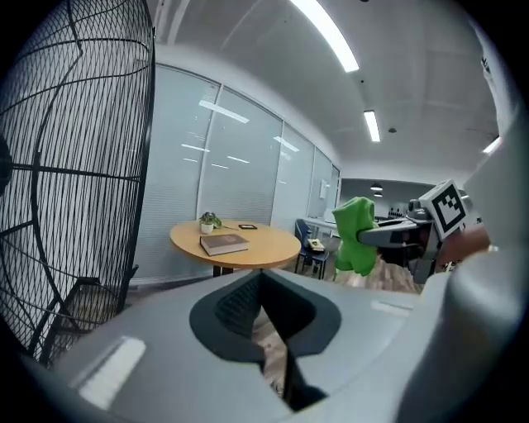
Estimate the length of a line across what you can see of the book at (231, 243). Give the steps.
True size ≈ 22.9 cm
Edges: (203, 246), (248, 242)
Size in the image = sqrt((248 - 203)^2 + (246 - 242)^2) = 45 px
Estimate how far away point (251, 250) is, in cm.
65.7
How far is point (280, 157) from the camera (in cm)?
189.1
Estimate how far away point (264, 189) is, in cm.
175.9
